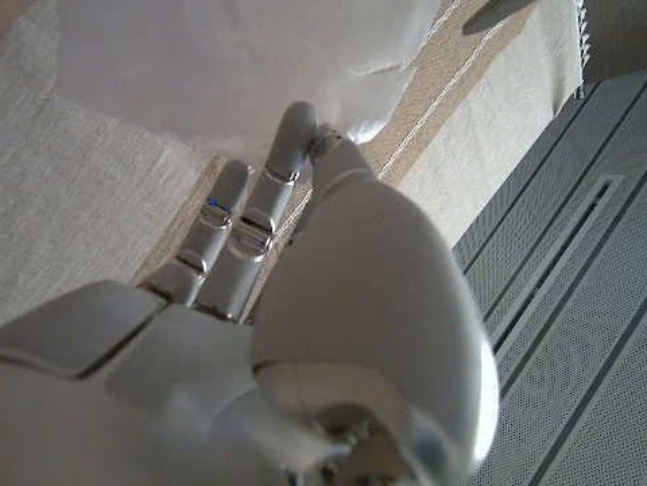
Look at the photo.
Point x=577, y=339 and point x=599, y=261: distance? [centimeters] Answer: 32.0 centimeters
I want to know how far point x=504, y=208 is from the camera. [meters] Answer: 1.589 meters
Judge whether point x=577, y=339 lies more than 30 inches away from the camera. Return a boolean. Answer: true
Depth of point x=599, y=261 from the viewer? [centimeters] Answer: 125.6 centimeters
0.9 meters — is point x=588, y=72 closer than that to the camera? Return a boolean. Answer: false
